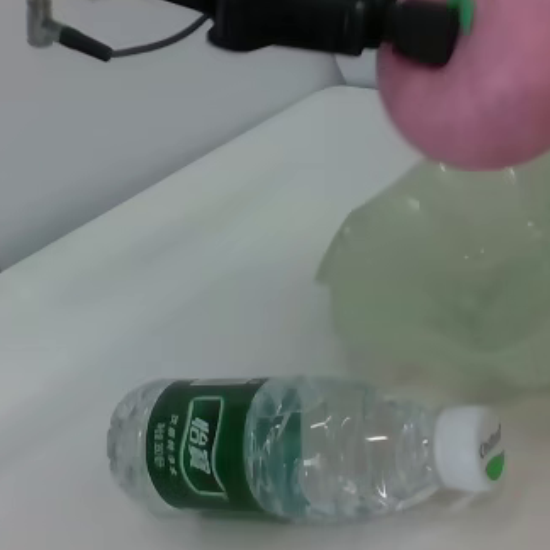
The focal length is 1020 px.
If the photo were rotated 360 degrees, which side would the white cap at pixel x=467, y=438 end up on, right or left?

right

If the bottle at pixel x=297, y=448 were nudged slightly rightward in the image, would it get farther sideways from the white cap at pixel x=467, y=438?

no

Measured horizontally, which side edge of the photo is a shorter distance from the pale green plate at pixel x=538, y=274: right or left?

right

